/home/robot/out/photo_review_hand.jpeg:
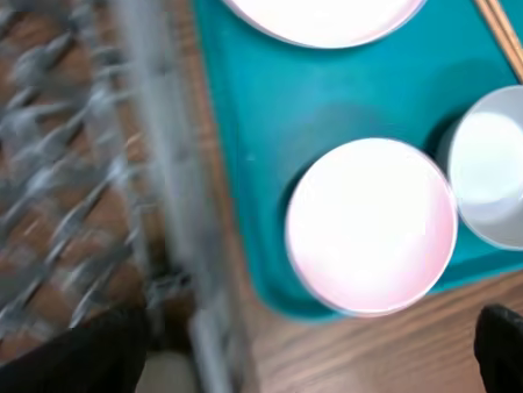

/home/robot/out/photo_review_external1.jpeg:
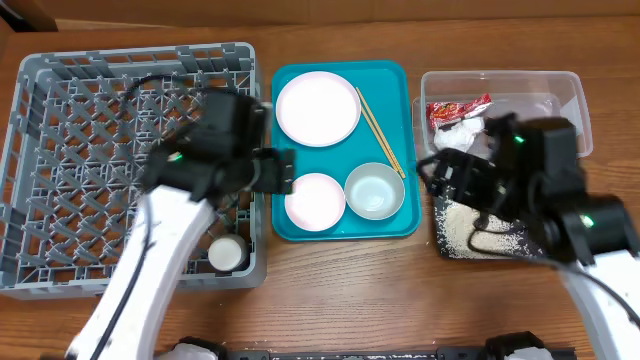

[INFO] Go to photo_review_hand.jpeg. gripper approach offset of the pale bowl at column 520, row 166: 230 millimetres
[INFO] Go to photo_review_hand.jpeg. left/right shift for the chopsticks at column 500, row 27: 158 millimetres right
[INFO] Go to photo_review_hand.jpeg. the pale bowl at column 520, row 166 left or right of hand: Right
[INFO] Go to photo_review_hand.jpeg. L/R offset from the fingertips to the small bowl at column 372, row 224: 46 millimetres right
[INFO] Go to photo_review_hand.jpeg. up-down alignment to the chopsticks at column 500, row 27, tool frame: 52 millimetres up
